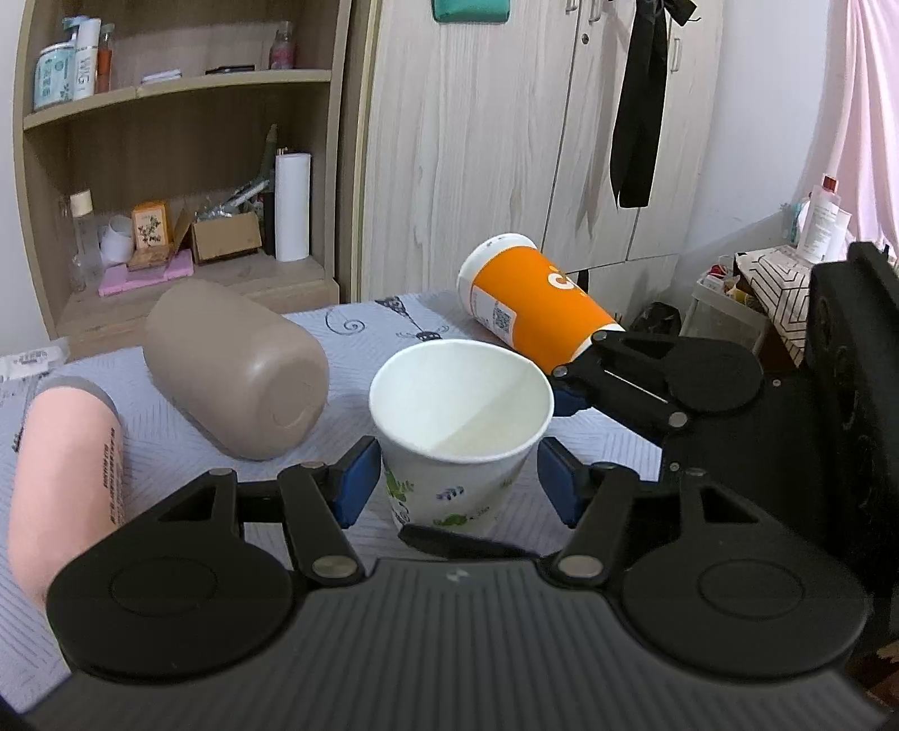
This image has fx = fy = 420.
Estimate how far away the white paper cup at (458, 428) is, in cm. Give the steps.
Real span: about 7.8 cm
Edge pixels: (450, 528), (467, 340)
Apparent span = sqrt((467 - 450)^2 + (528 - 340)^2) = 189 px
Distance = focal length * real span / apparent span = 420 * 7.8 / 189 = 17.3 cm
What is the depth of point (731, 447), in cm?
11.9
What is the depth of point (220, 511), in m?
0.071
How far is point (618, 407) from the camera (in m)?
0.163
